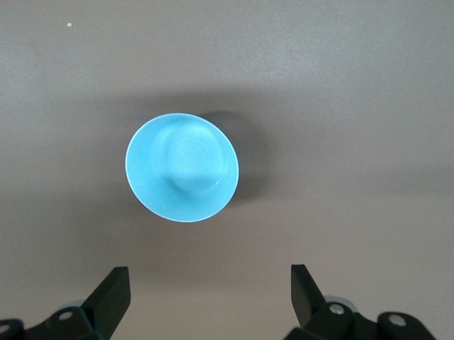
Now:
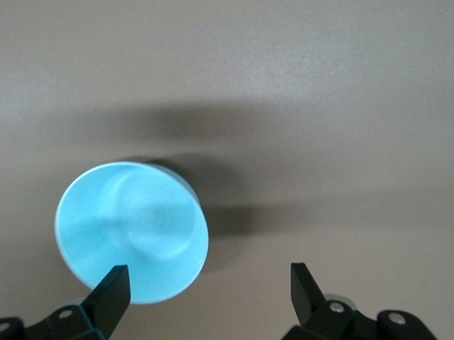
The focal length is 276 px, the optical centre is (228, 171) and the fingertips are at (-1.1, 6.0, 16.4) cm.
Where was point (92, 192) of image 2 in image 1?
[148, 141]
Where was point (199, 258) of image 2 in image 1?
[225, 197]
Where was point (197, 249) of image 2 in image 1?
[223, 190]
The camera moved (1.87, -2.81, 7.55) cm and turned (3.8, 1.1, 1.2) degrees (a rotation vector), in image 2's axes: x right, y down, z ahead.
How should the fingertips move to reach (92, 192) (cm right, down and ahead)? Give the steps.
Match in image 1: (148, 141)
Lens distortion: small
Without the rotation = (148, 141) rotated by (-3.8, -1.1, -1.2) degrees = (142, 161)
Parallax in x = 142 - 92 = 50 px
Pixels from centre = 142 - 228 = -86 px
Depth = (focal length × move right - pixels from centre × move ahead) / parallax = (276 × 1.87 - (-86) × 7.55) / 50 = (516.12 - (-649.3)) / 50 = 1165.42 / 50 = 23.3 cm
Right of the camera ≈ -11.6 cm
Down from the camera ≈ 1.8 cm
Offset = (right, down, depth) - fingertips = (-11.6, 1.8, 23.3) - (-1.1, 6.0, 16.4) = (-10.5, -4.2, 6.9) cm
Is that point where the fingertips would close? no
